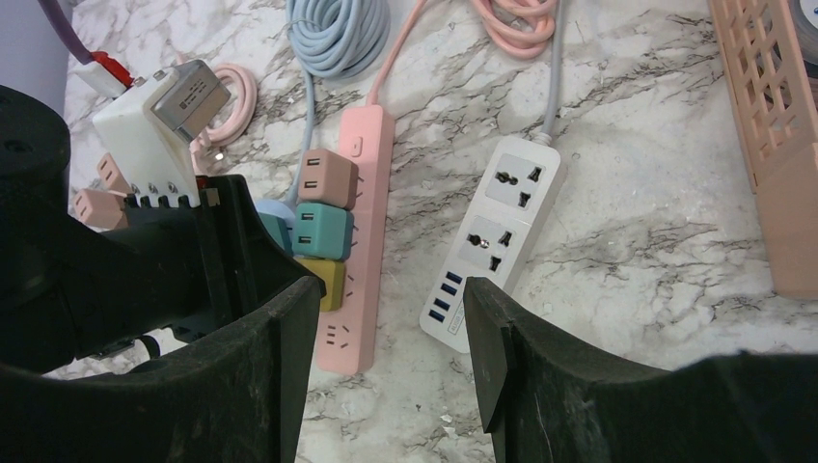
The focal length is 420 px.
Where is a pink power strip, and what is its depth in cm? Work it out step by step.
Position in the image: (344, 340)
Edges: (342, 373), (367, 106)
Size in pixels = √((367 - 342)² + (373 - 106)²) = 268 px
True size ≈ 22.8 cm
Distance = focal length × true size / size in pixels = 420 × 22.8 / 268 = 35.7 cm
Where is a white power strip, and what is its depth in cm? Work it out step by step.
Position in the image: (518, 188)
Edges: (446, 343), (539, 145)
Size in pixels = √((539 - 446)² + (343 - 145)²) = 219 px
True size ≈ 15.6 cm
Distance = focal length × true size / size in pixels = 420 × 15.6 / 219 = 29.9 cm
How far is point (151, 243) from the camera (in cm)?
20.8
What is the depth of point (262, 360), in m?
0.090
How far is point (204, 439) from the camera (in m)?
0.064
